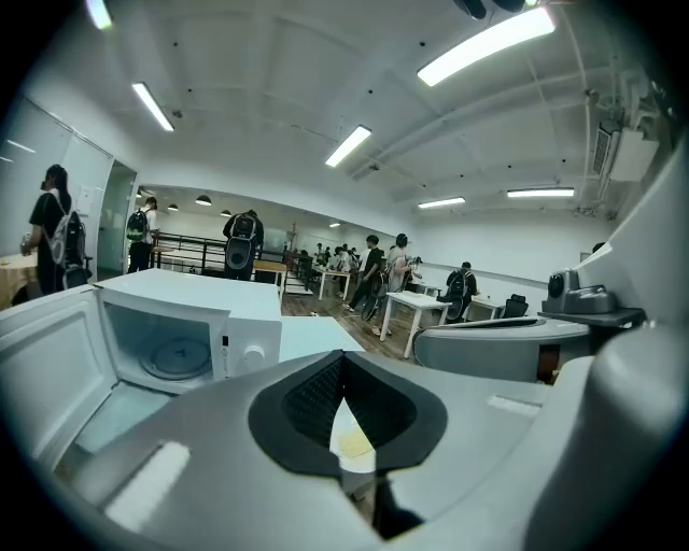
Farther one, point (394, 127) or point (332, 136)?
point (332, 136)
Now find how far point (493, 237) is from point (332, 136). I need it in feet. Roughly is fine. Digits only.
15
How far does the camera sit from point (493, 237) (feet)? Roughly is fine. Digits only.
11
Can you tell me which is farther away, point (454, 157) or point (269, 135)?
point (269, 135)
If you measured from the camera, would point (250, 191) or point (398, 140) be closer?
point (398, 140)
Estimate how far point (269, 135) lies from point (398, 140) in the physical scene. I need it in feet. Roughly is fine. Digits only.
9
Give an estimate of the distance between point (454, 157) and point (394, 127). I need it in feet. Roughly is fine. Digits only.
4
